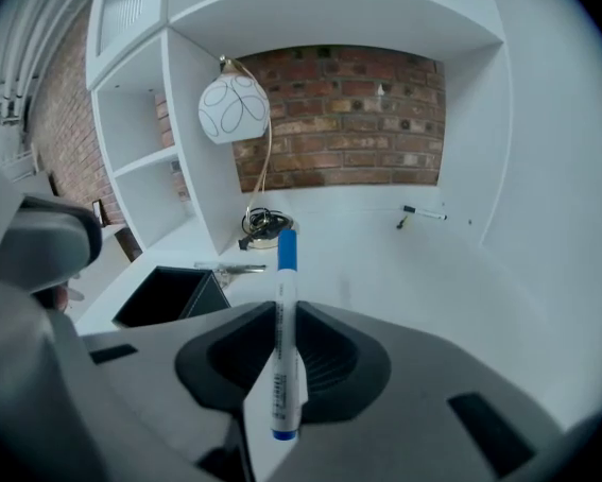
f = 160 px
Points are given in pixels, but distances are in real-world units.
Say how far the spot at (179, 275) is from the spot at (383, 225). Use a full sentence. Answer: The actual distance between the spot at (179, 275) and the spot at (383, 225) is close to 468 mm.
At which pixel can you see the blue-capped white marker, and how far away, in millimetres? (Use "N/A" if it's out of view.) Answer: (288, 278), 123 mm
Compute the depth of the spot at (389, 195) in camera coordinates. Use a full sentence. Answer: By my estimate, the spot at (389, 195) is 482 mm from the camera.
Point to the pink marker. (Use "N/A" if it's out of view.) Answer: N/A
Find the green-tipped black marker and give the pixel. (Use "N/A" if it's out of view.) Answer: N/A
